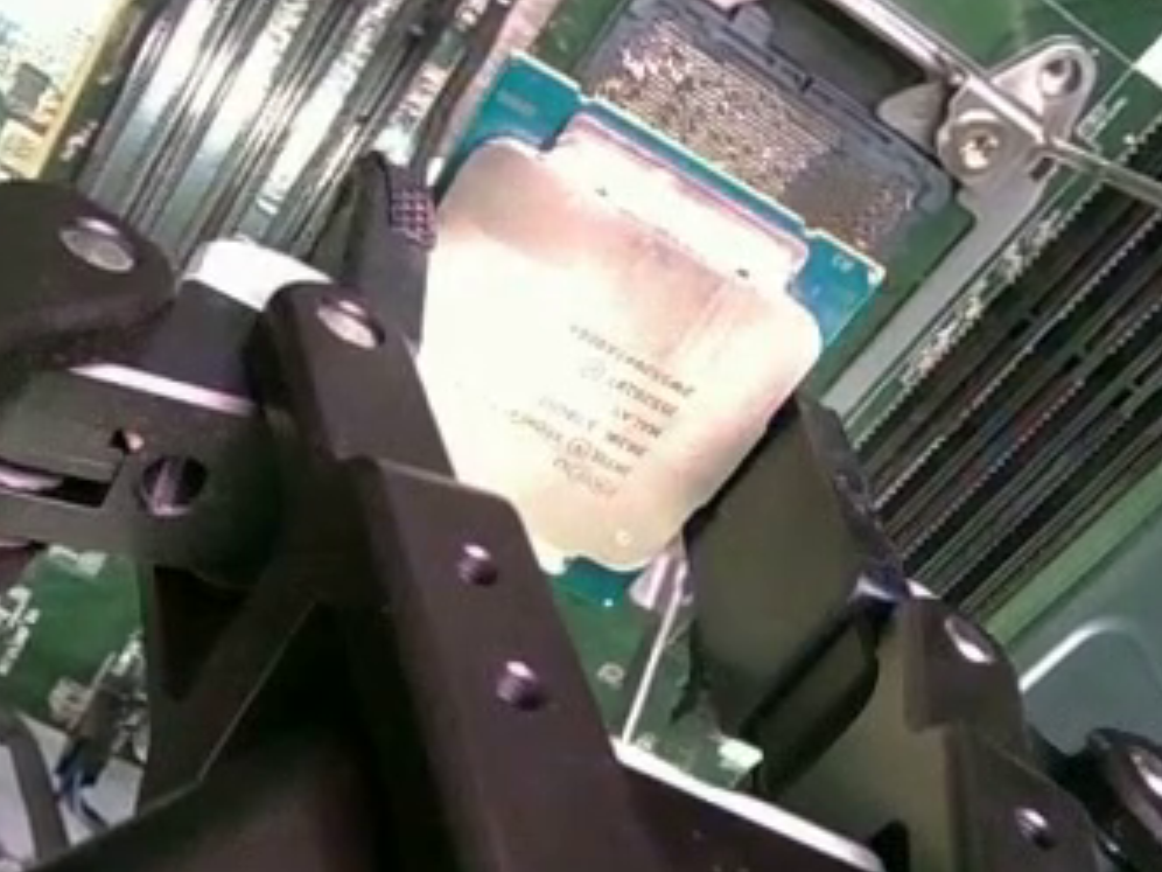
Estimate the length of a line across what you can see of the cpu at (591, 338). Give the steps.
Real size ≈ 4.2 cm
Edges: (440, 242), (753, 441)
Apparent size = √((753 − 440)² + (441 − 242)²) = 371 px
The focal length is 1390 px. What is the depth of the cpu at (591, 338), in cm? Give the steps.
Depth = focal length × real size / apparent size = 1390 × 4.2 / 371 = 15.7 cm
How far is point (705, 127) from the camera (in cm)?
18.8
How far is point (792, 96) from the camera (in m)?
0.185
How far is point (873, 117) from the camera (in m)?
0.187
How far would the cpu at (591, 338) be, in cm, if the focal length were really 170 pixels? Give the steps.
Depth = focal length × real size / apparent size = 170 × 4.2 / 371 = 1.9 cm
